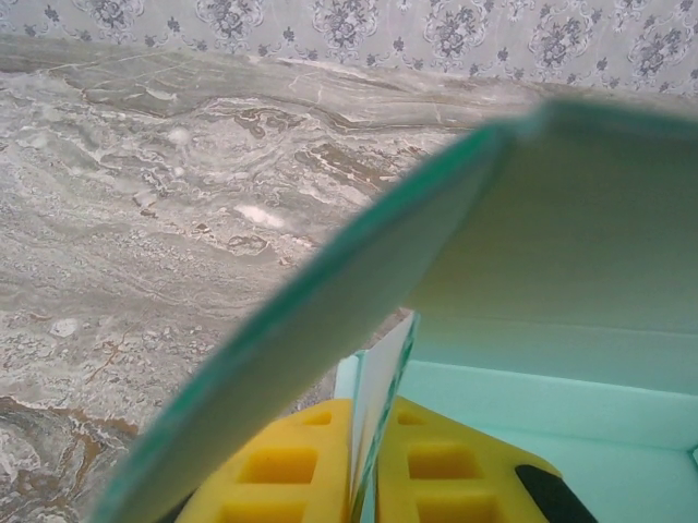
Input: The spot at (x=58, y=300) closer than 0.49 meters to the lens? Yes or no?
Output: Yes
Input: Is the spot at (x=218, y=278) nearer than 0.4 meters to the camera or not? Yes or no?
Output: Yes
Input: Estimate the real-world distance between the spot at (x=63, y=427) and the spot at (x=58, y=300). (Unit: m) Use a full sentence.
Output: A straight line from the spot at (x=63, y=427) to the spot at (x=58, y=300) would be 0.067 meters long.
Input: Of the spot at (x=156, y=406) and the spot at (x=395, y=51), which lies nearer to the camera? Use a full sentence.
Output: Comparing the spot at (x=156, y=406) and the spot at (x=395, y=51), the smaller distance from the camera belongs to the spot at (x=156, y=406).
Input: Distance of the spot at (x=215, y=196) from camera < 0.2 meters? Yes or no?
Output: No
Input: Can you estimate how far the spot at (x=395, y=51) is from the spot at (x=156, y=406)? (Unit: m) Use a full sentence.
Output: A straight line from the spot at (x=156, y=406) to the spot at (x=395, y=51) would be 0.423 meters long.
Input: Camera-to-spot at (x=43, y=497) range? (Unit: m) Use a full sentence.
Output: From the viewpoint of this photo, the spot at (x=43, y=497) is 0.144 meters away.
